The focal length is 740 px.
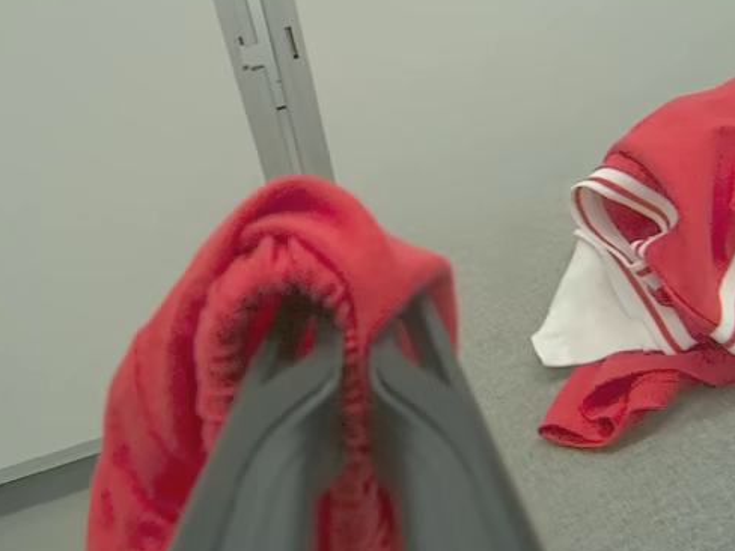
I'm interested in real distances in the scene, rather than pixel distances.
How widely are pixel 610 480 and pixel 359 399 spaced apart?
27.4cm

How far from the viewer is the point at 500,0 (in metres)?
0.80

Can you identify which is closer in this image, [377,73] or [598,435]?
[598,435]

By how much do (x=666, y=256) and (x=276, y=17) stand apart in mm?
546

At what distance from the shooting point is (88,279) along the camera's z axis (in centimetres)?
82.1

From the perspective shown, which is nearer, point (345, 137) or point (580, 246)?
point (580, 246)

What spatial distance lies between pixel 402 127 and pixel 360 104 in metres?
0.06

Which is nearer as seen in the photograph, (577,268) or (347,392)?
(347,392)

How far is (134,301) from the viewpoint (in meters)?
0.84

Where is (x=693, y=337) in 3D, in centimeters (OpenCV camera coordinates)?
(15.1, 2.9, 35.5)

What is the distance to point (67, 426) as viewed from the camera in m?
0.89

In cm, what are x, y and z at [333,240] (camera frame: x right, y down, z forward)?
(-0.4, -0.5, 9.6)

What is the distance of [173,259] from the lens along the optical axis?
0.83m

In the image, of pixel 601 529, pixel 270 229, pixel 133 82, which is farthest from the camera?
pixel 133 82

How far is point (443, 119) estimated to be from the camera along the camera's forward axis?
84.2cm

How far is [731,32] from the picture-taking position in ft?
2.90

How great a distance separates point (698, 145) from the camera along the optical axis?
1.134 ft

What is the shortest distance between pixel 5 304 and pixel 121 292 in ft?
0.41

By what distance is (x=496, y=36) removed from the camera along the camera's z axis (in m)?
0.82

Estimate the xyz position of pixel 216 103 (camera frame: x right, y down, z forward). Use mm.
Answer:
(-164, -186, 778)

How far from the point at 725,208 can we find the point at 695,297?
0.156ft

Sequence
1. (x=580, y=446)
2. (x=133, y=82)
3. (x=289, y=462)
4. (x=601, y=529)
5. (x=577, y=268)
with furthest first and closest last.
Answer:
(x=133, y=82), (x=577, y=268), (x=580, y=446), (x=601, y=529), (x=289, y=462)

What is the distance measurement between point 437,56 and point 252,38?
0.678 ft
